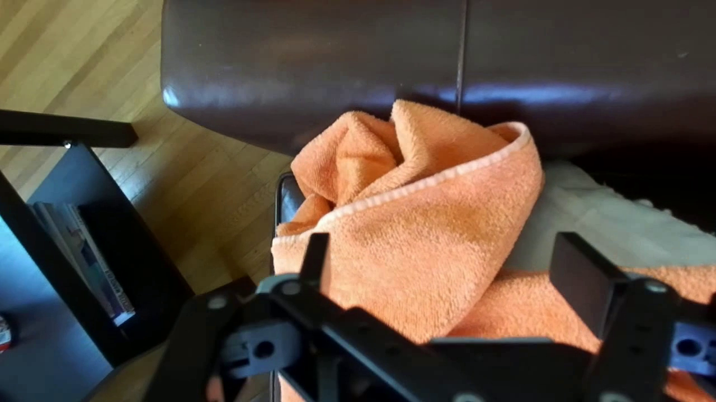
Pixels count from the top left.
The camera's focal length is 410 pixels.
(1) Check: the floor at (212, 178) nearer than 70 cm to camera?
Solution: no
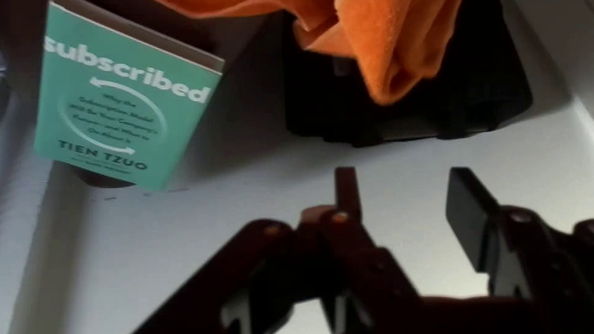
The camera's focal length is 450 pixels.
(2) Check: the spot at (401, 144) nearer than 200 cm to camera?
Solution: yes
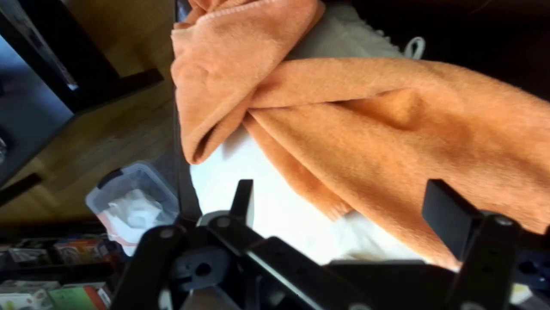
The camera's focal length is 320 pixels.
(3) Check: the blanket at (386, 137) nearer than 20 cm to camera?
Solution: no
